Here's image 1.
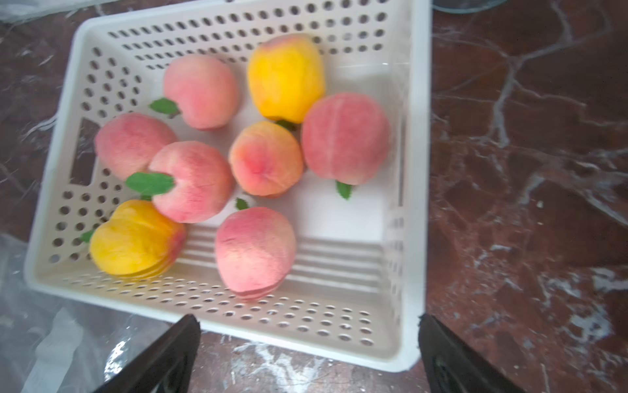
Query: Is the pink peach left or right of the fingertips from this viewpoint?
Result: left
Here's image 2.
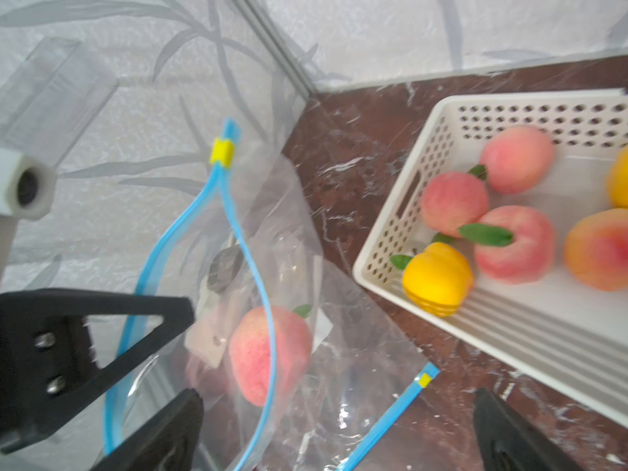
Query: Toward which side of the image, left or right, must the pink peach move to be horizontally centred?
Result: left
